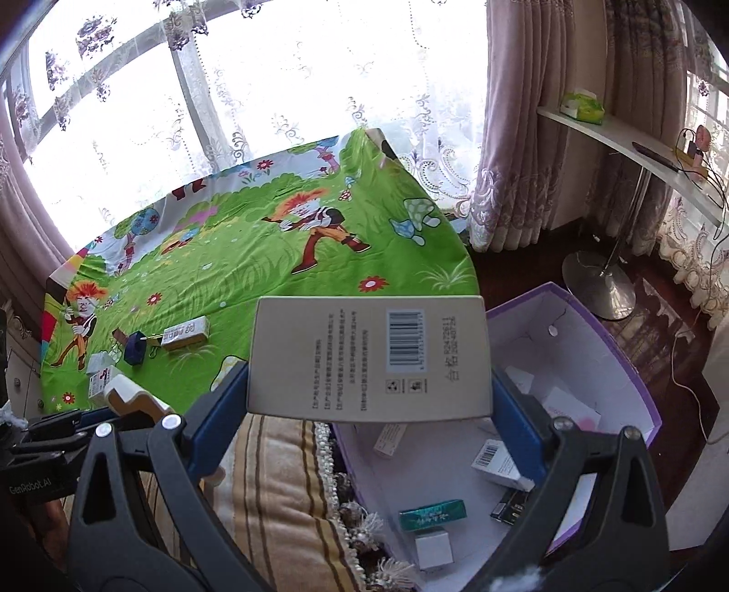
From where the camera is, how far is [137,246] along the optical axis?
56.3cm

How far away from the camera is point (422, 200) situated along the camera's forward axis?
39.3 cm

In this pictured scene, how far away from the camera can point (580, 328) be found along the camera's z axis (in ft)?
0.894

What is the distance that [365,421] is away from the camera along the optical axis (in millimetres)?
91

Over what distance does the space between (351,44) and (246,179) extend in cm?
48.0

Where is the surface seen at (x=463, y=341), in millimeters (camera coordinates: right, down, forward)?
(36, 22, 101)

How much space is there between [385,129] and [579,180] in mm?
982

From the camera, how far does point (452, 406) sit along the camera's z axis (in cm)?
9.0

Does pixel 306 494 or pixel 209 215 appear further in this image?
pixel 209 215

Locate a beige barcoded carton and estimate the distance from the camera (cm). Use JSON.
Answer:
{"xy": [370, 358], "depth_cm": 10.0}

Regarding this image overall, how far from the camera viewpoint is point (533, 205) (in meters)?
0.943

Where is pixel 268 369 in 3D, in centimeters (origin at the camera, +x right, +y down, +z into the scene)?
(-3.9, 3.4, 10.1)

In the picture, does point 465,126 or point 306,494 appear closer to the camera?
point 306,494

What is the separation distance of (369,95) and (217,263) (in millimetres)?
629

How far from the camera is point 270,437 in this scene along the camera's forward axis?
185mm

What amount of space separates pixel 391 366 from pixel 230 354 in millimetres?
280

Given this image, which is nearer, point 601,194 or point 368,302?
point 368,302

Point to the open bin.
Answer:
[606, 364]

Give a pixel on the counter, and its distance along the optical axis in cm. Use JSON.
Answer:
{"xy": [274, 255], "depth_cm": 43.0}

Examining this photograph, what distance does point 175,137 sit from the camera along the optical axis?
0.599 meters
